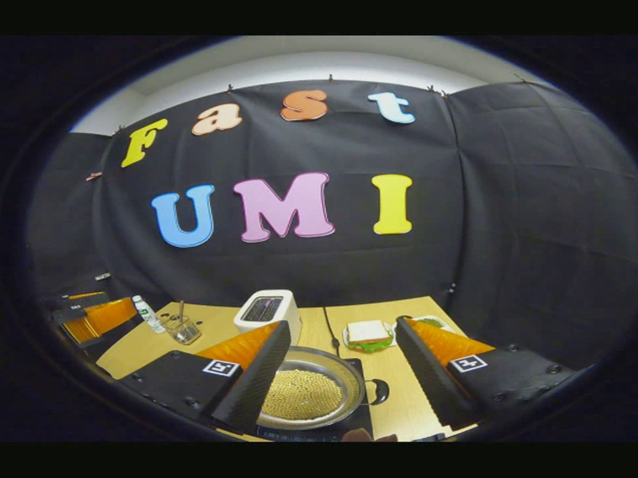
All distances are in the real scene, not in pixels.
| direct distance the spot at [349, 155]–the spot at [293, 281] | 59.7 centimeters |
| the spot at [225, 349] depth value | 8.7 centimeters |
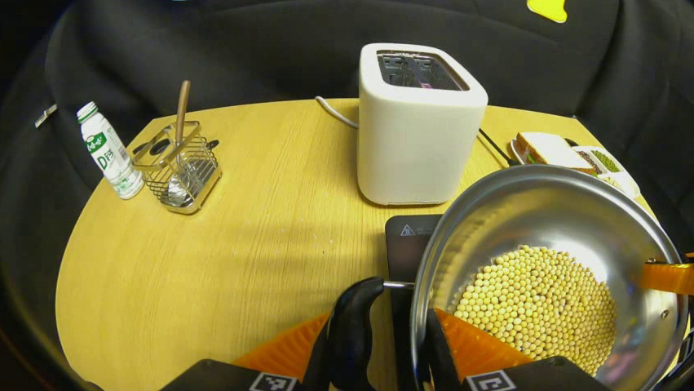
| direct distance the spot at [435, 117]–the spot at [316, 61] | 46.8 centimeters |
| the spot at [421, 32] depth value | 47.9 centimeters |
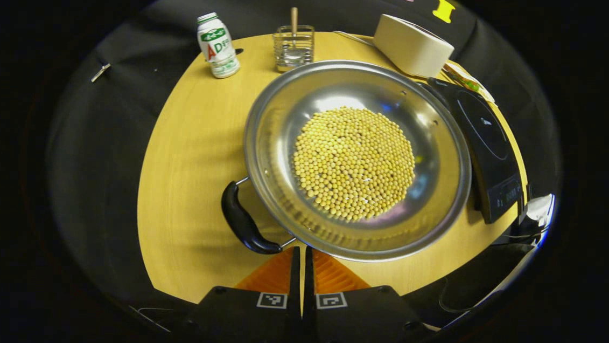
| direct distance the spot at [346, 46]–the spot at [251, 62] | 28.8 centimeters |
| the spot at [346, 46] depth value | 37.7 centimeters |
